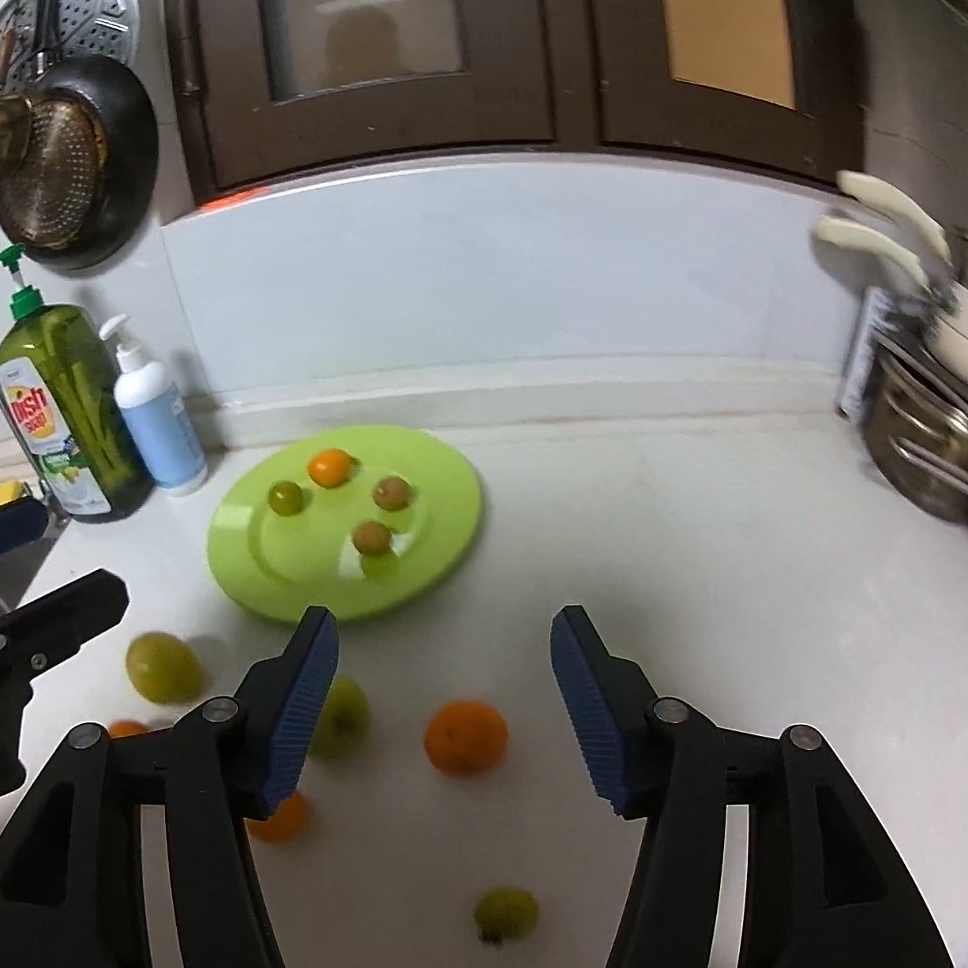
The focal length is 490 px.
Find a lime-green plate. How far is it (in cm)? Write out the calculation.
Pixel: (272, 563)
Endpoints: (212, 571), (477, 478)
Span in the image = √((477 − 212)² + (571 − 478)²) = 281 px
Real span ≈ 21.7 cm
Depth = focal length × real span / span in the image = 490 × 21.7 / 281 = 37.8 cm
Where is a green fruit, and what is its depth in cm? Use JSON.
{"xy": [347, 713], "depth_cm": 22.2}
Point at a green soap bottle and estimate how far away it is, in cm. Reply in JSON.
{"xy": [58, 374], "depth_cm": 31.6}
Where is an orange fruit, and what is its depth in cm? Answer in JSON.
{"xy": [466, 737], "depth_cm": 20.9}
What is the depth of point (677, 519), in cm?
35.2
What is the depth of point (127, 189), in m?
0.298
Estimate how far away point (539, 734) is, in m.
0.238
